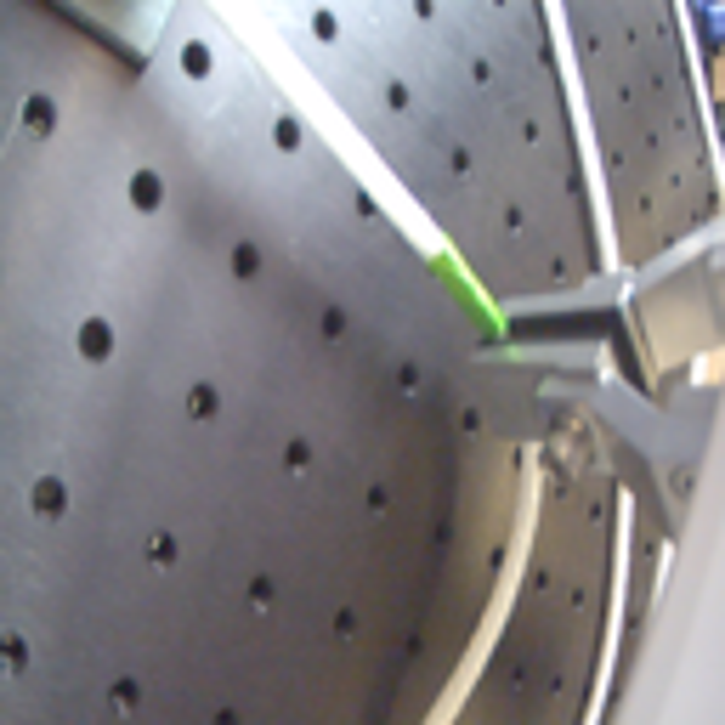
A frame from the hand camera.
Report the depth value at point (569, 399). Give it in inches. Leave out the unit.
4.1
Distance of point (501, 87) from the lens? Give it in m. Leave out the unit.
0.174
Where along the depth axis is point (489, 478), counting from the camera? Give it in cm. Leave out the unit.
17.4
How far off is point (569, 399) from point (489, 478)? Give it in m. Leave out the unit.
0.072
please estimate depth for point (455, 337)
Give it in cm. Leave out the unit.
16.4
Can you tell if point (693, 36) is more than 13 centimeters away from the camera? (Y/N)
Y
